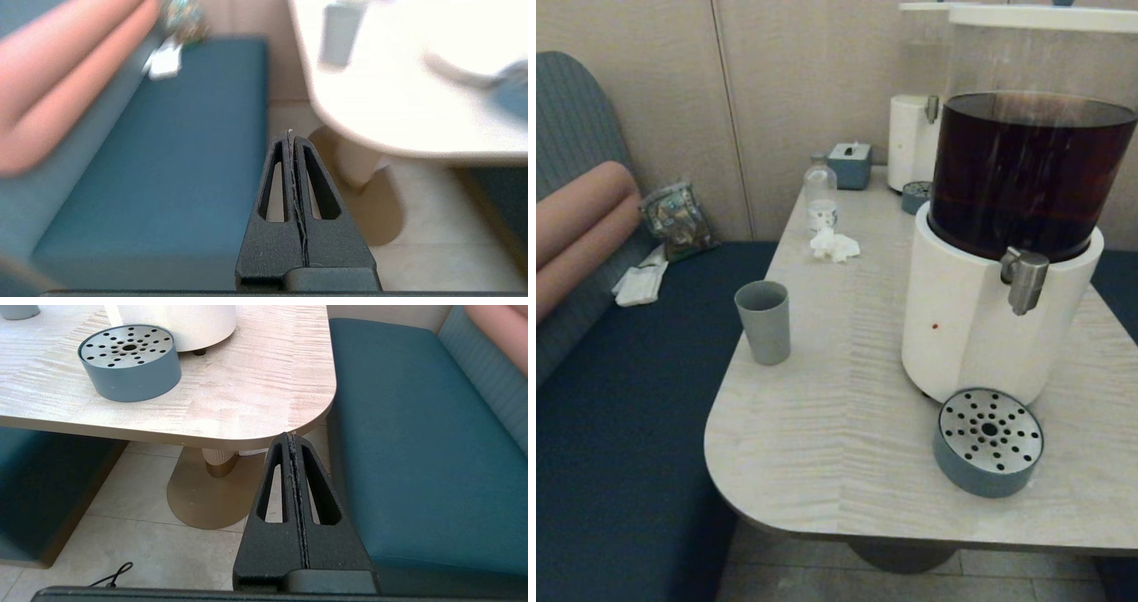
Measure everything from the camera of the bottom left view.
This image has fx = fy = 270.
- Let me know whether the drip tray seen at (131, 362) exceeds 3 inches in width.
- yes
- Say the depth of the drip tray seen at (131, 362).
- about 13.0 inches
